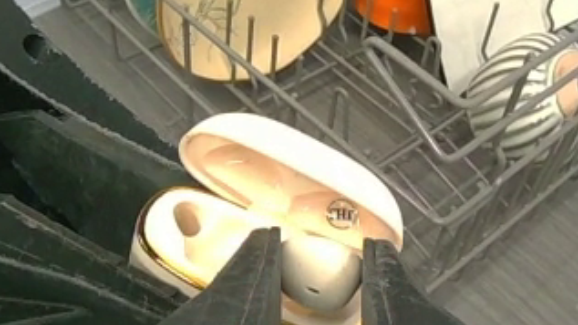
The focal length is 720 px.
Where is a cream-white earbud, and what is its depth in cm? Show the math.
Pixel: (319, 267)
Edges: (306, 307), (329, 240)
Apparent size = √((329 - 306)² + (307 - 240)²) = 71 px
True size ≈ 1.5 cm
Distance = focal length · true size / apparent size = 720 · 1.5 / 71 = 15.2 cm
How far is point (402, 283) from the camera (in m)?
0.113
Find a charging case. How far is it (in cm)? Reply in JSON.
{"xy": [263, 172], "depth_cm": 16.0}
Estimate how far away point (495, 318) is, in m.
0.532
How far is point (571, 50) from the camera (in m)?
0.525
